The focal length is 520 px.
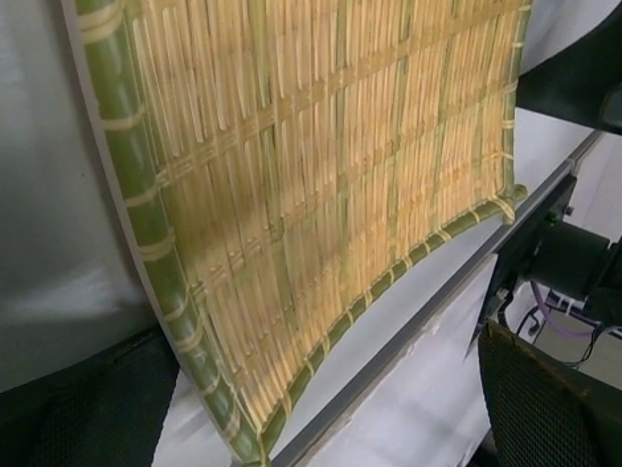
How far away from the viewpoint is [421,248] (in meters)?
0.247

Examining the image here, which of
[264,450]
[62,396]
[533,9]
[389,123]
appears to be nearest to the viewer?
[62,396]

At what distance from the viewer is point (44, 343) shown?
0.380ft

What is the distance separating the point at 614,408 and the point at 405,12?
13.9 cm

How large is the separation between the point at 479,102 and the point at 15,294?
208 millimetres

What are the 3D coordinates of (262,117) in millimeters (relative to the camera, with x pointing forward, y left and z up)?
(138, 12, 30)

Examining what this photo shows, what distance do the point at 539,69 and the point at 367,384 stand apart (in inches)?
7.88

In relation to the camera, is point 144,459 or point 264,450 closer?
point 144,459

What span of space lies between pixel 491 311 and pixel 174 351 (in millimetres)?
369

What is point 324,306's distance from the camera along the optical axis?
198 millimetres

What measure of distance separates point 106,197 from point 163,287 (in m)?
0.024

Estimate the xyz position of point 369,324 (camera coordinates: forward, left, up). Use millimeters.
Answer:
(262, -30, -47)

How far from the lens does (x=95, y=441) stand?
0.100 m

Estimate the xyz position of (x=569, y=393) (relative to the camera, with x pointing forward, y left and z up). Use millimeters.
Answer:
(87, -46, -28)

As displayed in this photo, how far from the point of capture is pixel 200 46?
0.115 metres

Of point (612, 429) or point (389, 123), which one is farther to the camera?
point (389, 123)

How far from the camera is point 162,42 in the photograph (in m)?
0.108

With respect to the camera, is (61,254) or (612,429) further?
(61,254)

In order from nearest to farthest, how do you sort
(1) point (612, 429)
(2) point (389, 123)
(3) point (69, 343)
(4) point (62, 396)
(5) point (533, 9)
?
(1) point (612, 429) → (4) point (62, 396) → (3) point (69, 343) → (2) point (389, 123) → (5) point (533, 9)

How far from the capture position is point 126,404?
11.4 centimetres

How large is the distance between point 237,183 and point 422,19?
9.5 cm

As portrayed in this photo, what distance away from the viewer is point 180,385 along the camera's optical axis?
0.159 metres

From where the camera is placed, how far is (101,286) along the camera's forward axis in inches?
4.82
